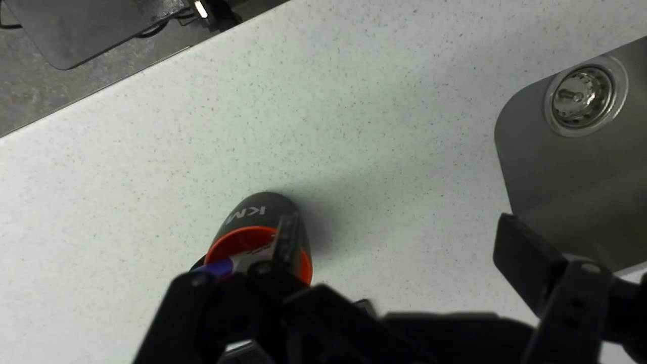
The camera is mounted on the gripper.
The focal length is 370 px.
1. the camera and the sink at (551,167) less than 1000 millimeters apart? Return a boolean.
true
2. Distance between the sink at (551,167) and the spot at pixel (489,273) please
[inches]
approximately 5.6 inches
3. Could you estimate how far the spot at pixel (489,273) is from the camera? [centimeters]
approximately 43.3 centimeters
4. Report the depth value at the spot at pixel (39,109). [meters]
approximately 1.254 meters
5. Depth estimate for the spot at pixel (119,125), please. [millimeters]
approximately 342 millimeters
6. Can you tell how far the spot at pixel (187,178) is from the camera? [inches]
approximately 14.4 inches
